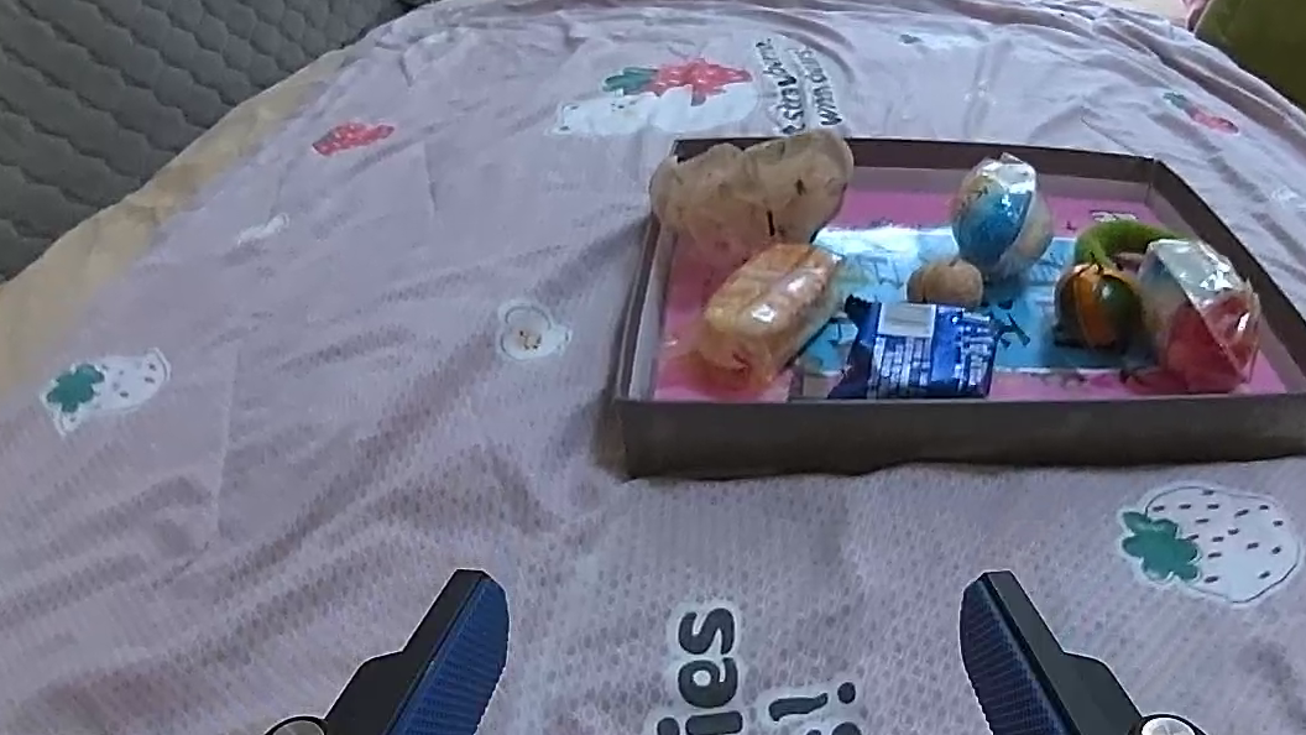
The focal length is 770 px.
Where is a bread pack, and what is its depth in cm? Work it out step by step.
Pixel: (767, 311)
Edges: (726, 280), (805, 345)
Apparent size = √((805 - 726)² + (345 - 280)²) = 102 px
Physical size ≈ 4.1 cm
Distance from the camera = focal length × physical size / apparent size = 770 × 4.1 / 102 = 31.0 cm
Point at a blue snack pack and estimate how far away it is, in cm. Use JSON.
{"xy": [919, 349], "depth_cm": 27.8}
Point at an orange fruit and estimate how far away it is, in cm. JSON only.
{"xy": [1097, 301], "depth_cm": 29.8}
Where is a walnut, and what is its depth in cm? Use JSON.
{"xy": [944, 280], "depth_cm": 31.1}
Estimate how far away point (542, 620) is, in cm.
21.3
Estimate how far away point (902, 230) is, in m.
0.393
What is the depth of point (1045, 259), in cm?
37.2
